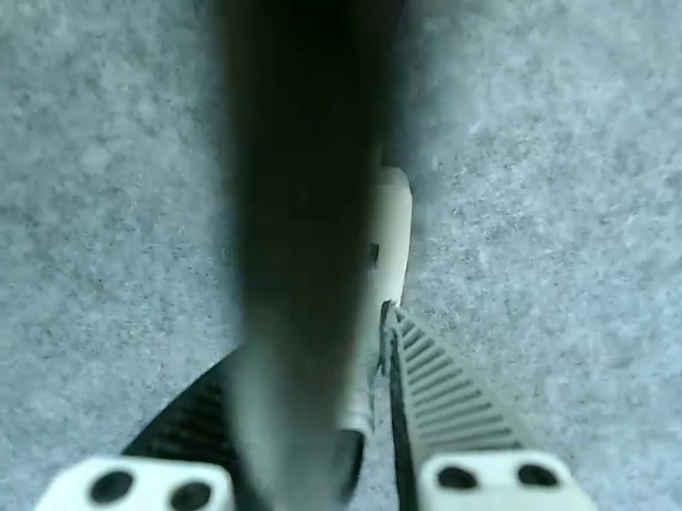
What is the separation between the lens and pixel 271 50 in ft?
0.289

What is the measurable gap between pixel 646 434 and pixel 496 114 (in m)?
0.116

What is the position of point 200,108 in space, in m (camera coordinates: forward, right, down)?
(0.092, -0.027, -0.028)

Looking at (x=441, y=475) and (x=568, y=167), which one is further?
(x=568, y=167)

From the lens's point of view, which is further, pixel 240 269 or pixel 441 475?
pixel 240 269

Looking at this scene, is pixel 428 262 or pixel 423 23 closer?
pixel 423 23

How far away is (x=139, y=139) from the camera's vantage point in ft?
0.311

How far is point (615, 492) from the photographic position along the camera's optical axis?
0.532ft

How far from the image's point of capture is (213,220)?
10.4 centimetres

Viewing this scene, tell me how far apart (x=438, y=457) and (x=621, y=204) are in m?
0.070

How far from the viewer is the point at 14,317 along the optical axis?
0.113 m

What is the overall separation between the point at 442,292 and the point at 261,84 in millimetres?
62

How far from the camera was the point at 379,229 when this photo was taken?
106 mm

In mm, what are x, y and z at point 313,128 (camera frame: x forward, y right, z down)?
(95, -5, -25)

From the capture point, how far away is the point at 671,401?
0.462 feet

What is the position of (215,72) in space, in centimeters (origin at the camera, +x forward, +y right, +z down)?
(8.9, -2.3, -3.4)

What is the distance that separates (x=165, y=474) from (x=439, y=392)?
0.166ft

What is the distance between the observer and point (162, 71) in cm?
8.9

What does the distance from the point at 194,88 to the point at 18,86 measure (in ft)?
0.106

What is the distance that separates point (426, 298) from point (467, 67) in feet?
0.173

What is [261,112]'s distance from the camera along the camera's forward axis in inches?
3.67
